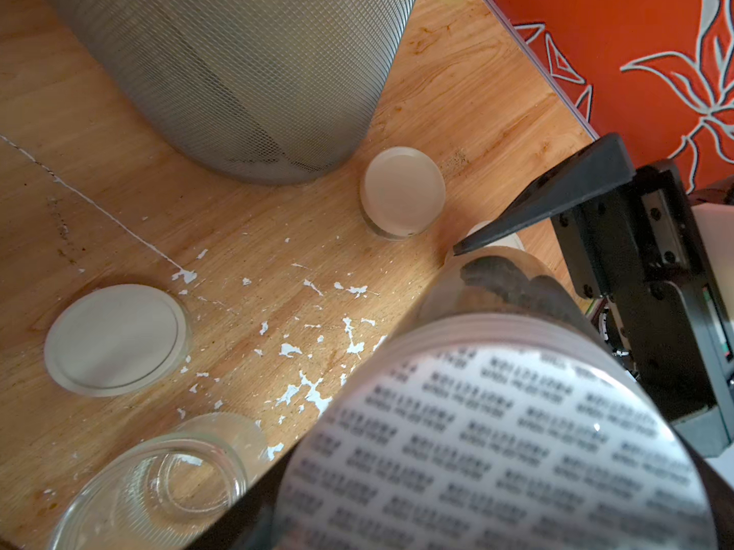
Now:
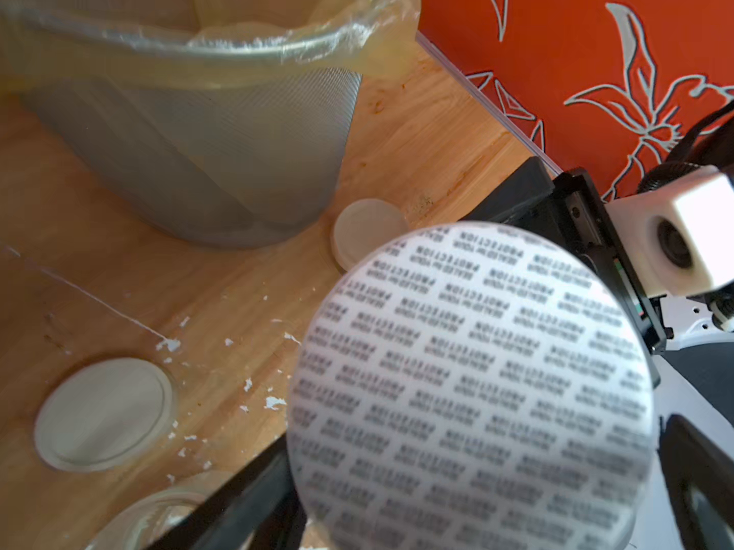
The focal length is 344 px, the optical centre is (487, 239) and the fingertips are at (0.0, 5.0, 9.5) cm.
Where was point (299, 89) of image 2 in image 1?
out of view
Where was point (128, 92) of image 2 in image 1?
out of view
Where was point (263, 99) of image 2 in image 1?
[304, 4]
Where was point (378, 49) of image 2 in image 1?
out of view
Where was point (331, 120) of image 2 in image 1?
[376, 45]
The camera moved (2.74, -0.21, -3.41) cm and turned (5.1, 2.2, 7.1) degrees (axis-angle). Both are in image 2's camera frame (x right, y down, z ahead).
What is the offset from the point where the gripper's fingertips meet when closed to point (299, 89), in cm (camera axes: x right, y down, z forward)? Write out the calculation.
Same point in image 1: out of view, so can't triangulate
Depth ≈ 22.6 cm
Right of the camera ≈ -12.4 cm
Down from the camera ≈ -9.2 cm
Offset = (right, down, depth) - fingertips = (-12.4, -9.2, 22.6) - (0.0, 5.0, 9.5) = (-12.4, -14.2, 13.1) cm
Would closing now pinch that exact spot? no
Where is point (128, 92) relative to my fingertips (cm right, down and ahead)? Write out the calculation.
Same point in image 1: out of view, so can't triangulate
Depth ≈ 18.2 cm
Right of the camera ≈ -19.1 cm
Down from the camera ≈ -7.3 cm
Offset = (right, down, depth) - fingertips = (-19.1, -7.3, 18.2) - (0.0, 5.0, 9.5) = (-19.1, -12.3, 8.7) cm
Would closing now pinch that exact spot? no
